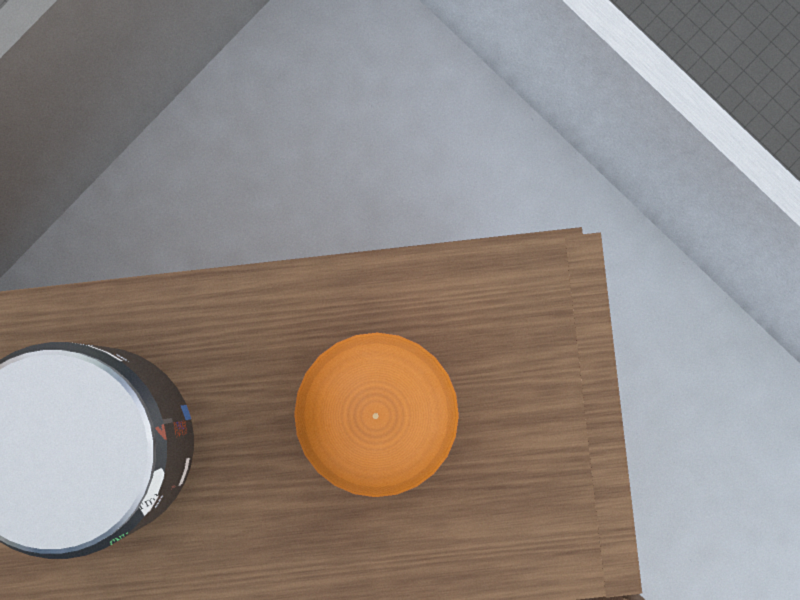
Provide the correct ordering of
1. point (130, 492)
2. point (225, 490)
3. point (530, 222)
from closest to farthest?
1. point (130, 492)
2. point (225, 490)
3. point (530, 222)

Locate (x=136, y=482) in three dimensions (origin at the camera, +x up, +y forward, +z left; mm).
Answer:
(-74, 873, 107)

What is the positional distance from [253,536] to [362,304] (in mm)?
121

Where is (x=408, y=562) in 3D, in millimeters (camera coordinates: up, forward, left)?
(-124, 1015, -4)

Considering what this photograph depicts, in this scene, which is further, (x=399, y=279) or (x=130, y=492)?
(x=399, y=279)

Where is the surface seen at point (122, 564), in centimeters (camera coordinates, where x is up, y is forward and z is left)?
(-12.5, 101.5, 13.1)

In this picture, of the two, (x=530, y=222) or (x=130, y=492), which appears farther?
(x=530, y=222)

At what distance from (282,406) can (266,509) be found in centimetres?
4.9

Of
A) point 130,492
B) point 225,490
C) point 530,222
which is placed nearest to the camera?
point 130,492

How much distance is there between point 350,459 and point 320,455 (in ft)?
0.051

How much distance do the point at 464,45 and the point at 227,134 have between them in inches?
8.29

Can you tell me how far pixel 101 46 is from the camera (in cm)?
143.8

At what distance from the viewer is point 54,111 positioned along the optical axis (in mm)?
1474

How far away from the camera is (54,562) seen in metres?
1.015

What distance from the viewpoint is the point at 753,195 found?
136.8 centimetres

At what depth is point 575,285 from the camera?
1020 mm

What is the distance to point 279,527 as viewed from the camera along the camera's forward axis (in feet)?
3.333

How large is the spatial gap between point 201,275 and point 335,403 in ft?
0.361

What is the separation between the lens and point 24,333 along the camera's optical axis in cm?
101.9

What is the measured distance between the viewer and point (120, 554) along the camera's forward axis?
101.5 centimetres

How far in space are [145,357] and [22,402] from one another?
0.149 m

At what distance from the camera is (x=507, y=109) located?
1.793m
